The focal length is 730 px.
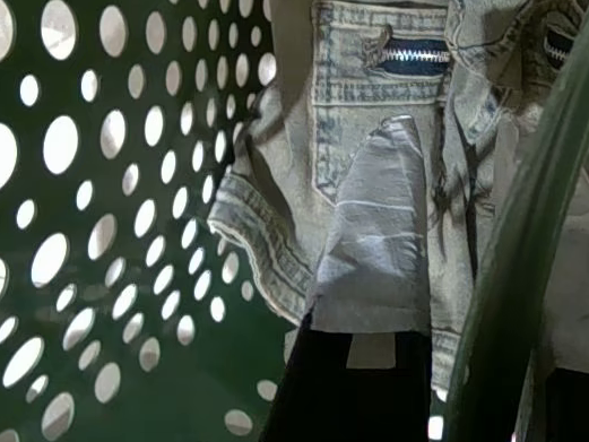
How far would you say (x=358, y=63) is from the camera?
37.6 cm

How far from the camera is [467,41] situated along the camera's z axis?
360 millimetres

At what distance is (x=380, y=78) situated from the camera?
0.38 metres

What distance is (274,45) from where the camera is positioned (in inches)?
15.38

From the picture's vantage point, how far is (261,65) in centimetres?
38.2

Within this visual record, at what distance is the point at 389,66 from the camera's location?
374 millimetres

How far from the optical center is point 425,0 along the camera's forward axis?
36.8 cm
